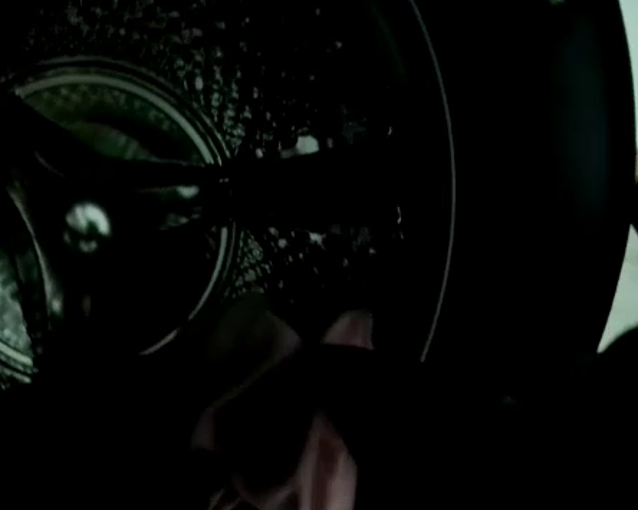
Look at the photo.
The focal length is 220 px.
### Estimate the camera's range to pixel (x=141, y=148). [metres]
0.258 metres.

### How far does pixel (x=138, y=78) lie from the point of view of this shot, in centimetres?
20.2 centimetres.

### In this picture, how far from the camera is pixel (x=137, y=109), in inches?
9.1 inches.

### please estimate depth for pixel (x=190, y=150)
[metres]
0.321 metres.

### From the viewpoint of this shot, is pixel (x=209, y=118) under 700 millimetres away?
Yes.

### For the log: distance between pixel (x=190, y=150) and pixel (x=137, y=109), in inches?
4.6 inches.

